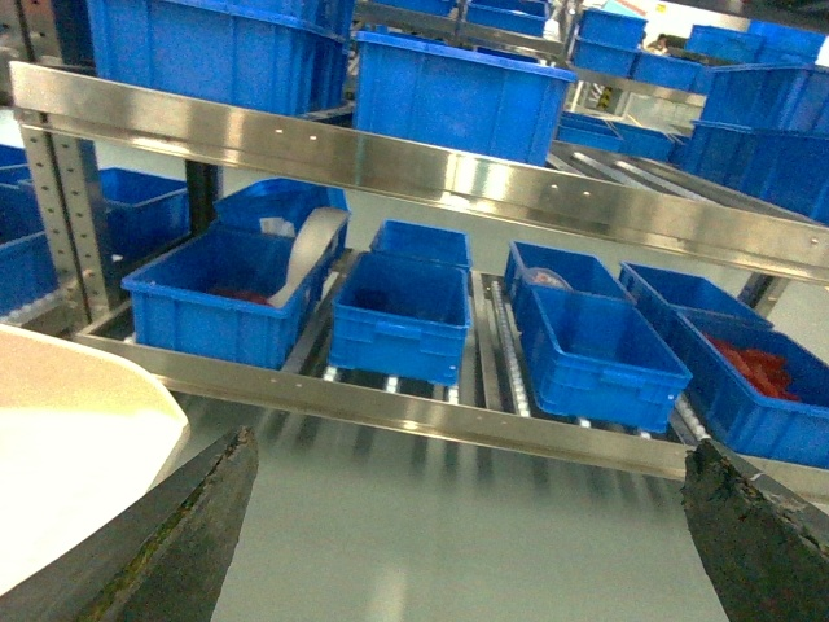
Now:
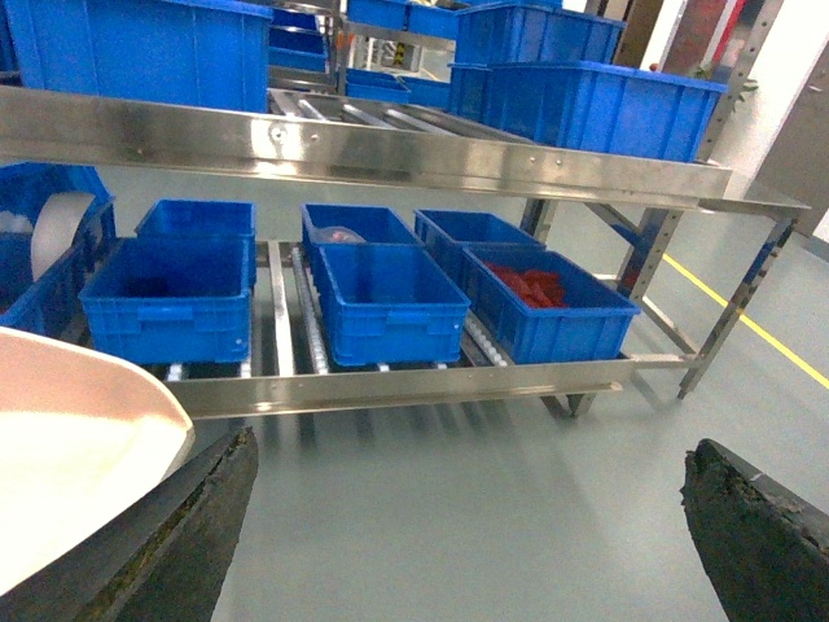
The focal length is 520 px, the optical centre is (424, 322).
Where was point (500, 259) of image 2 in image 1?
[719, 332]
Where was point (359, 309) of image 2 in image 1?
[575, 360]
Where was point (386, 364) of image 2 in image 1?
[588, 420]
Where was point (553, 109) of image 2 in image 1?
out of view
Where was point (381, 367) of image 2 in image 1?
[582, 422]
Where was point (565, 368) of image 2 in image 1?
[788, 469]
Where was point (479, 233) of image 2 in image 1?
[693, 298]
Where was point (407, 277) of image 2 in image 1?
[611, 332]
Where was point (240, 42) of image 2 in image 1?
[540, 101]
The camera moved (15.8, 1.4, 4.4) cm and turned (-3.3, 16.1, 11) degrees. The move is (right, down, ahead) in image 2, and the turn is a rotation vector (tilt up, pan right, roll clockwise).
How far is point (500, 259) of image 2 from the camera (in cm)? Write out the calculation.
In image 1: (719, 332)
Lens distortion: small
Without the rotation = (719, 332) rotated by (3.3, -16.1, -11) degrees = (544, 265)
Parallax in x = 544 - 500 = 44 px
Pixels from centre = 544 - 424 = 120 px
Depth = (focal length · move right - pixels from centre · move ahead) / parallax = (520 · 15.8 - 120 · 4.4) / 44 = (8216 - 528) / 44 = 7688 / 44 = 174.7 cm
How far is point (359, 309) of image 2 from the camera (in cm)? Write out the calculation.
In image 1: (575, 360)
Lens distortion: small
Without the rotation = (575, 360) rotated by (3.3, -16.1, -11) degrees = (427, 314)
Parallax in x = 427 - 359 = 68 px
Pixels from centre = 427 - 424 = 3 px
Depth = (focal length · move right - pixels from centre · move ahead) / parallax = (520 · 15.8 - 3 · 4.4) / 68 = (8216 - 13.2) / 68 = 8202.8 / 68 = 120.6 cm
